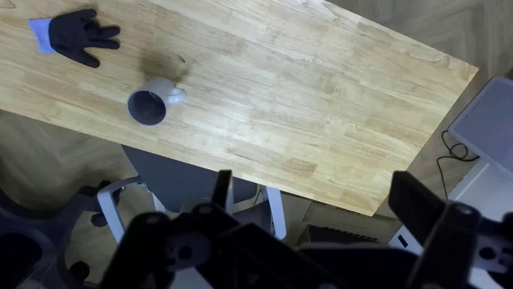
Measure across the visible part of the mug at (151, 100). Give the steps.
Physical span: about 12.8 cm
Edges: (133, 119), (172, 82)
Apparent span = sqrt((172 - 133)^2 + (119 - 82)^2) = 54 px
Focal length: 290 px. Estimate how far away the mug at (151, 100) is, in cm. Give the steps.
Distance = focal length * physical span / apparent span = 290 * 12.8 / 54 = 68.7 cm
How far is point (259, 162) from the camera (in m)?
0.850
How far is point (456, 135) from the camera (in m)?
1.518
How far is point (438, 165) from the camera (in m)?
1.667
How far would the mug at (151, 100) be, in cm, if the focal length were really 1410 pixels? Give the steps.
Distance = focal length * physical span / apparent span = 1410 * 12.8 / 54 = 334.2 cm
